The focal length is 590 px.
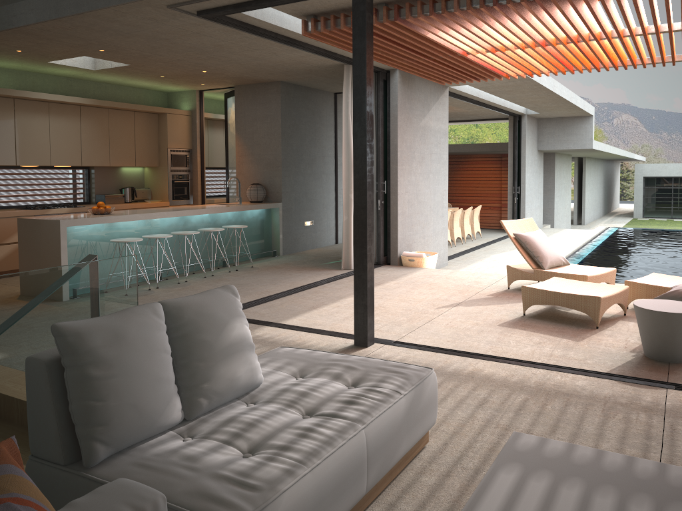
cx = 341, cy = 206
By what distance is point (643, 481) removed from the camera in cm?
218

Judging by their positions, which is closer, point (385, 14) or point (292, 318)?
point (385, 14)

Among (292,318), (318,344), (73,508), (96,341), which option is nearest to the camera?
(73,508)

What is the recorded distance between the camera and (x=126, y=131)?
32.6 feet

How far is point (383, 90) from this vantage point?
8916 mm

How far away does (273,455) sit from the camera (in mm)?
2079

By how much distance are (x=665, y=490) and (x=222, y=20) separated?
17.2 ft

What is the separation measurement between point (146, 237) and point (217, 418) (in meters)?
5.21

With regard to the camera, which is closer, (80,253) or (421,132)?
(80,253)

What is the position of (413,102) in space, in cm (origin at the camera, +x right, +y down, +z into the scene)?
(114, -165, 932)

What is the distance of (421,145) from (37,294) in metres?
7.66

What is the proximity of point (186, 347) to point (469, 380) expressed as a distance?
7.24 feet

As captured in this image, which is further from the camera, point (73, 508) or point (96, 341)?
point (96, 341)

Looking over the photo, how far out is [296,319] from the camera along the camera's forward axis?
224 inches

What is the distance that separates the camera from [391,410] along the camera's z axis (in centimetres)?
254

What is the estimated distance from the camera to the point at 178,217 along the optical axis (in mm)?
8186

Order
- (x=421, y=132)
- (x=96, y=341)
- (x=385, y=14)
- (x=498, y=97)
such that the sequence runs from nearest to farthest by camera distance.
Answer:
(x=96, y=341) < (x=385, y=14) < (x=421, y=132) < (x=498, y=97)

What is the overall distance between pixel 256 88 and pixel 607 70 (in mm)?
5527

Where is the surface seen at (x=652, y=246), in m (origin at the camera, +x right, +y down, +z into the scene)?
(7.11, 0.92, 13.43)

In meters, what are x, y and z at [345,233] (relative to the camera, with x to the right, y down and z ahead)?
(0.07, 0.40, 8.50)

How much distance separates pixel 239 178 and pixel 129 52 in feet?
11.1

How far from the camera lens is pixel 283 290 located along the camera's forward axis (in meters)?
7.03

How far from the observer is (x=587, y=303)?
5343 mm
